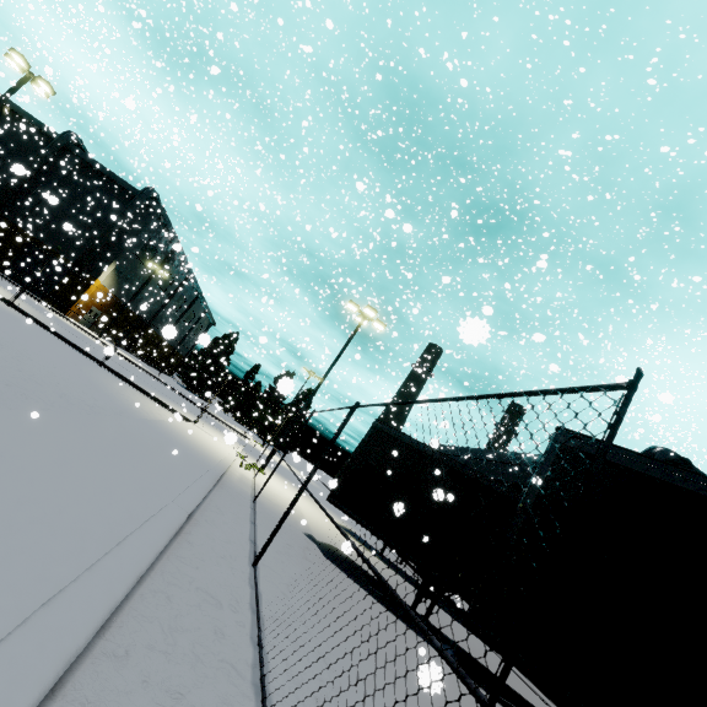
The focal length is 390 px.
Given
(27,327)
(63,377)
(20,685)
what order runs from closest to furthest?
(20,685)
(63,377)
(27,327)

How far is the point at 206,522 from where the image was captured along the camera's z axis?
6.58 m

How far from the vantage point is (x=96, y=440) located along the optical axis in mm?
6445

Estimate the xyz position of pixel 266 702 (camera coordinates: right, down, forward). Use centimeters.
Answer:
(-72, 290, 312)

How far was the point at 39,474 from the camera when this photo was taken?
402cm

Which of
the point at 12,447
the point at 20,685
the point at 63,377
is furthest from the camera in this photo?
the point at 63,377

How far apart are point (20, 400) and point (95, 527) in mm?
4197

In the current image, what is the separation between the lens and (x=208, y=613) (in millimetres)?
3862

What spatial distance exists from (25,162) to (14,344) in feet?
152

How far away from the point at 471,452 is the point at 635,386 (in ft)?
124

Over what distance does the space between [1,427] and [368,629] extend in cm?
669

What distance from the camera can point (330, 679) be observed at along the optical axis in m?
4.24

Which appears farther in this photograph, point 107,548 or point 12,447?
point 12,447

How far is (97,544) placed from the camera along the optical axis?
11.3ft

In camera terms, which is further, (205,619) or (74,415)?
(74,415)

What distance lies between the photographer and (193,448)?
1192cm

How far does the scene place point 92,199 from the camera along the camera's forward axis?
142ft

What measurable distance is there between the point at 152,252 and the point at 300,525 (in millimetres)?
48368

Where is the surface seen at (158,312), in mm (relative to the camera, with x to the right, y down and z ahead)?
(-30900, -6322, 61314)

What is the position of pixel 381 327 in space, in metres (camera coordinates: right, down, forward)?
(1.47, -1.38, 21.73)

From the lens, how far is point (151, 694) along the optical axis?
2.49 metres

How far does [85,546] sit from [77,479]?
5.04ft

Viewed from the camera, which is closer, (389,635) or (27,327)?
(389,635)
